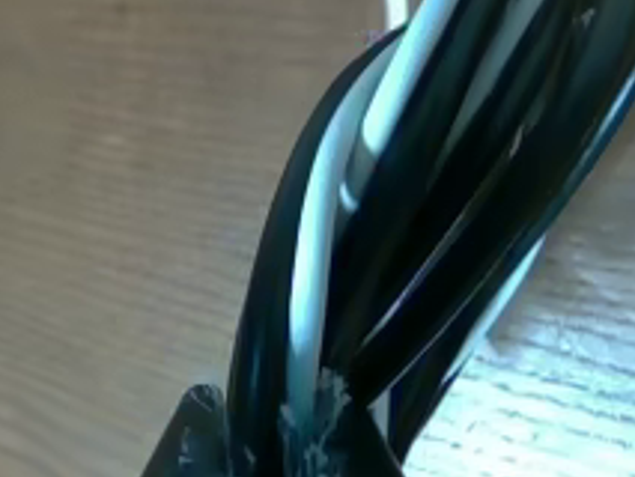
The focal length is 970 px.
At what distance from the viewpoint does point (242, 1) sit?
0.240 m

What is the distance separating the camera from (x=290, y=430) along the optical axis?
0.263ft

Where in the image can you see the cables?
(484, 108)

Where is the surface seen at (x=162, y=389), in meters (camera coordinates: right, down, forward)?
(-0.043, 0.041, 0.269)

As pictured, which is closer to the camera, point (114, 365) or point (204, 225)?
point (204, 225)

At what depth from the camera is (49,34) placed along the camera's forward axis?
272 millimetres

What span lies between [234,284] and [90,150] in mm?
58

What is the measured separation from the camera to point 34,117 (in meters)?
0.279

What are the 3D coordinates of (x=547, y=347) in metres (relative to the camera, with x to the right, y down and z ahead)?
(0.049, 0.023, 0.217)

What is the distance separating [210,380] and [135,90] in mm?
80

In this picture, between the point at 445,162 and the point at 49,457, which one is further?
the point at 49,457

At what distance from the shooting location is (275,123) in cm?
24.0

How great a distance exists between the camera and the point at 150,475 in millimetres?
77

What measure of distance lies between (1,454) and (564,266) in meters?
0.187

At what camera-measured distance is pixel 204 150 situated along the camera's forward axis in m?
0.252

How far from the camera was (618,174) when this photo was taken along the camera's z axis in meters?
0.204

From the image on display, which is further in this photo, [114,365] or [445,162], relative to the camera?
[114,365]

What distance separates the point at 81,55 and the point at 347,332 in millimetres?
201
